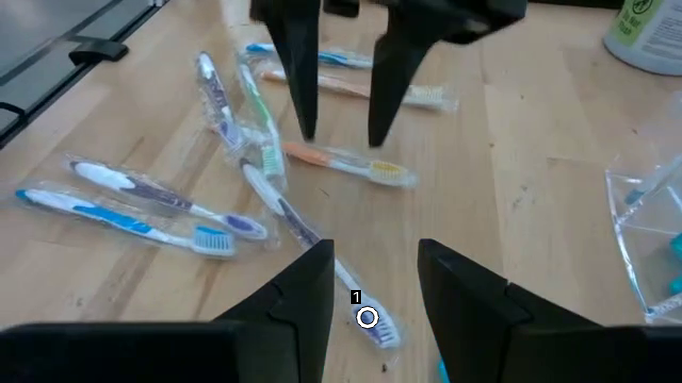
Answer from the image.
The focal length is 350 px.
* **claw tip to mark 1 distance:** 9.9cm
